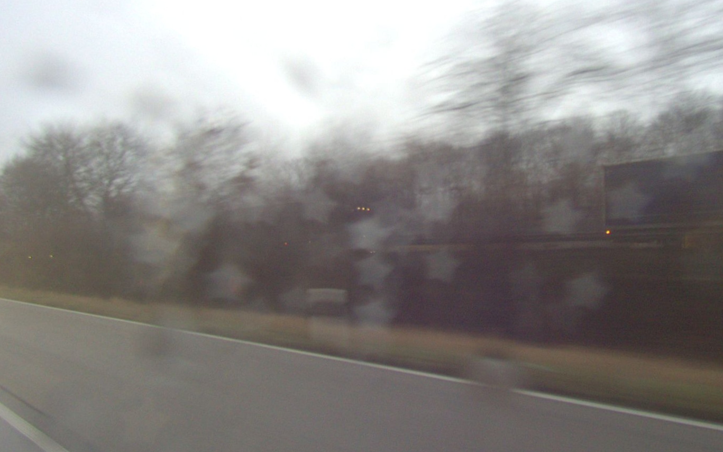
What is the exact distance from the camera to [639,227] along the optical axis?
39.1 ft

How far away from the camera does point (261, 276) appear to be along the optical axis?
17214 millimetres

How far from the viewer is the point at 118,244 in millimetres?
26904

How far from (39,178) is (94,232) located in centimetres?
1714

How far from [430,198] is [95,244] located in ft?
58.4

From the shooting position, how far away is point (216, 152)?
22.9 metres

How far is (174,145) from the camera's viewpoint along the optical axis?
2399 centimetres

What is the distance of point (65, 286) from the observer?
91.7 feet

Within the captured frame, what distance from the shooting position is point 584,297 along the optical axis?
10943 millimetres

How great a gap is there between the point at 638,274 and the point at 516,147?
736 centimetres

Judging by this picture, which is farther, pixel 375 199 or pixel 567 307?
pixel 375 199

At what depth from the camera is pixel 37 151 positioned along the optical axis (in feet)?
127

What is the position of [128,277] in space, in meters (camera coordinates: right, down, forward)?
(-10.14, 2.20, 23.99)

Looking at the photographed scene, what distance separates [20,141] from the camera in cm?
4151

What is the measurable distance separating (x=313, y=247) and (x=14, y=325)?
7578mm

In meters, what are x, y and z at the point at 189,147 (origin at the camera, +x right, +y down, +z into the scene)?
(-7.70, -3.40, 24.73)

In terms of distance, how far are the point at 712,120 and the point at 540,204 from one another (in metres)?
4.90

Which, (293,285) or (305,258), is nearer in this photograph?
(305,258)

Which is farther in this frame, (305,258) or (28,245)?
(28,245)

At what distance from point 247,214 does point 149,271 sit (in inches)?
273

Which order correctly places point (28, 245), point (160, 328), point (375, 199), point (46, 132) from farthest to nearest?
1. point (46, 132)
2. point (28, 245)
3. point (375, 199)
4. point (160, 328)

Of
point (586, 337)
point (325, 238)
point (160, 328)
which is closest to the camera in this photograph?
point (586, 337)

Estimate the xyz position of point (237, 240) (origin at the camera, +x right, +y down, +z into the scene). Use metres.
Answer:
(-4.26, 0.50, 18.68)
